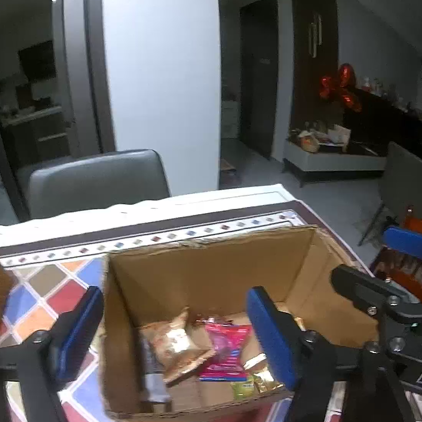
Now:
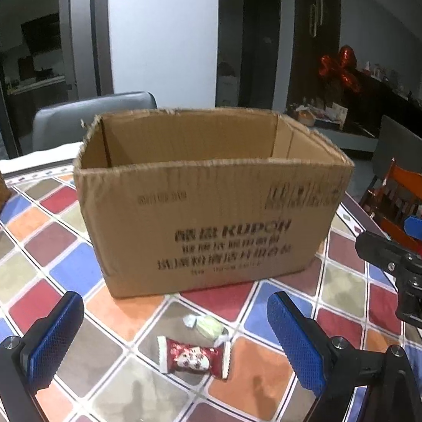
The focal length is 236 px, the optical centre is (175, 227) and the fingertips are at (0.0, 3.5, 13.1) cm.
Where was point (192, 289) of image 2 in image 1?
[216, 416]
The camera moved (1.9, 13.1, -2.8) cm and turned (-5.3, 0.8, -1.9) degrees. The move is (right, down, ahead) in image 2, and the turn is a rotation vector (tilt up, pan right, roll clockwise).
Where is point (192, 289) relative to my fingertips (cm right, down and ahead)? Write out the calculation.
In image 1: (216, 416)
Lens distortion: too large to triangulate
Estimated depth ≈ 24.3 cm
Right of the camera = (x - centre x) × depth / focal length = (192 - 175) × 24.3 / 236 = 1.8 cm
Down from the camera = (y - centre y) × depth / focal length = (289 - 227) × 24.3 / 236 = 6.4 cm
From the fingertips = (right, down, depth) - fingertips = (1.8, 6.4, 24.3) - (0.0, 3.5, 13.1) = (1.8, 2.9, 11.2) cm
Would the fingertips close on that exact spot? no
